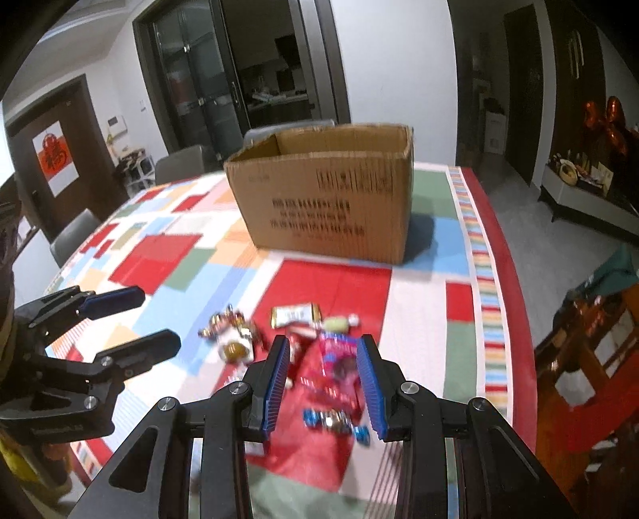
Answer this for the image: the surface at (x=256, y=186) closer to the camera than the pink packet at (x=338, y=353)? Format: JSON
{"result": false}
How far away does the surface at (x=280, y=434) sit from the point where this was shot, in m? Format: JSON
{"result_m": 0.190}
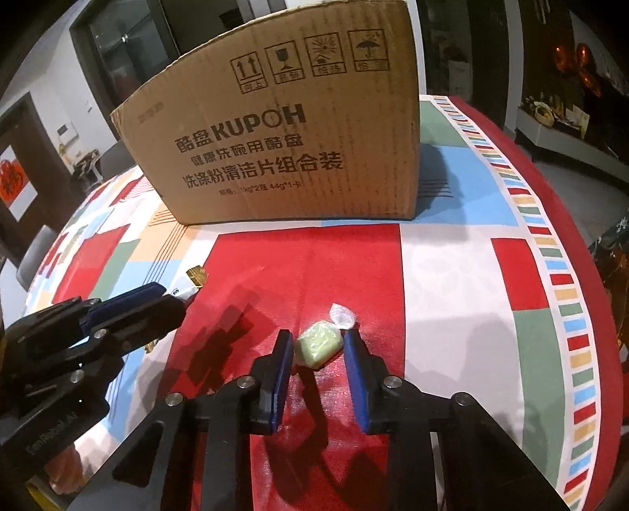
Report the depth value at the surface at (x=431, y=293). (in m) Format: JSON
{"result_m": 0.134}
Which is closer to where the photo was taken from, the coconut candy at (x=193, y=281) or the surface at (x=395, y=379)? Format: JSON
{"result": "surface at (x=395, y=379)"}
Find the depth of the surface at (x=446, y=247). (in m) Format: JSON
{"result_m": 0.150}
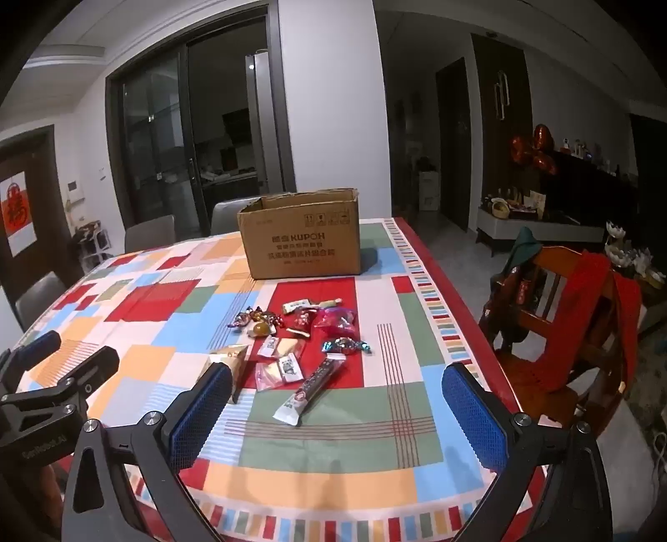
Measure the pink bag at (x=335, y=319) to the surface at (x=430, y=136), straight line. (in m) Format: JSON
{"result_m": 3.854}
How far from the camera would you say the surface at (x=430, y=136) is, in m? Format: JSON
{"result_m": 3.148}
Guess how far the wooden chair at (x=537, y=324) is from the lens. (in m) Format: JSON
{"result_m": 0.470}
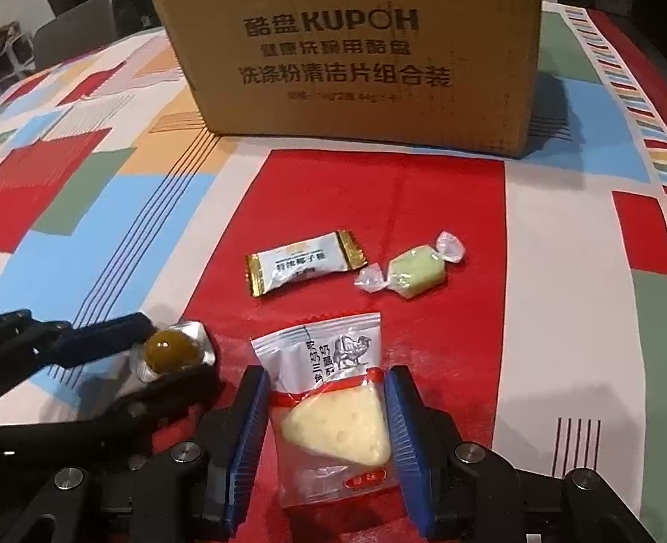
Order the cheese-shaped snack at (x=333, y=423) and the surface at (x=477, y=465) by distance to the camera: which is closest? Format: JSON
{"result": "surface at (x=477, y=465)"}
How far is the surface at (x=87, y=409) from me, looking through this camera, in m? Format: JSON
{"result_m": 0.175}
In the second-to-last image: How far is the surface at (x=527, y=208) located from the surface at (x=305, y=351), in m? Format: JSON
{"result_m": 2.603}
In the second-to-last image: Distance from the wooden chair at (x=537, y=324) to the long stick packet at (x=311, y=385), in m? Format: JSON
{"result_m": 0.538}
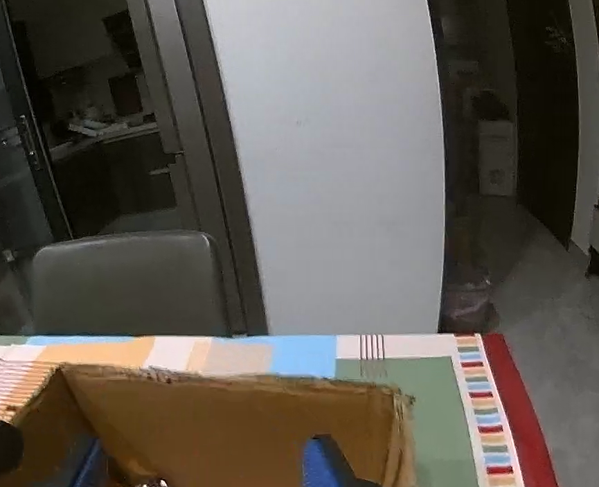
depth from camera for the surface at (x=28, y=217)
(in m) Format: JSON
{"result_m": 1.466}
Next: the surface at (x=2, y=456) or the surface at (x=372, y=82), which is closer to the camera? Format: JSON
{"result": "surface at (x=2, y=456)"}
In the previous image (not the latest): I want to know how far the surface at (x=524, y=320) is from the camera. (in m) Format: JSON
{"result_m": 0.166}
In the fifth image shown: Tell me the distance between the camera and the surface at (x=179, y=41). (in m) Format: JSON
{"result_m": 1.191}
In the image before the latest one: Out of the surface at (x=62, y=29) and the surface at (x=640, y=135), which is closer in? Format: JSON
{"result": "surface at (x=640, y=135)"}
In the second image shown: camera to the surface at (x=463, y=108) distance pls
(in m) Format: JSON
{"result_m": 0.301}
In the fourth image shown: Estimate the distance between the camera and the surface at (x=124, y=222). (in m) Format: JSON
{"result_m": 0.258}
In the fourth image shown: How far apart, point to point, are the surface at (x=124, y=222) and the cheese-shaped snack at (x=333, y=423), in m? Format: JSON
{"result_m": 0.222}
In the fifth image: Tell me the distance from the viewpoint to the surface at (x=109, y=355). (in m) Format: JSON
{"result_m": 0.508}
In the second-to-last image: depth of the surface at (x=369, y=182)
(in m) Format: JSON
{"result_m": 0.235}
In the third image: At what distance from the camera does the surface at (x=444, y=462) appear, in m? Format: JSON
{"result_m": 0.189}
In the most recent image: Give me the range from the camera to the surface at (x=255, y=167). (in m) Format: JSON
{"result_m": 1.232}
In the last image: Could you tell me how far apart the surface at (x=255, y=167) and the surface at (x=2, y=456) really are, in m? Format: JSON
{"result_m": 1.167}
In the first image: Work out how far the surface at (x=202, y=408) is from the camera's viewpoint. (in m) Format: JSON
{"result_m": 0.068}
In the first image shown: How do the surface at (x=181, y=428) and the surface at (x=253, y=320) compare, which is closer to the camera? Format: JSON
{"result": "surface at (x=181, y=428)"}
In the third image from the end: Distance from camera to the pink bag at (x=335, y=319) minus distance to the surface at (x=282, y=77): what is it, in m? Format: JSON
{"result_m": -0.785}
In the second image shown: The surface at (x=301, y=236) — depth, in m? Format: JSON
{"result_m": 0.184}
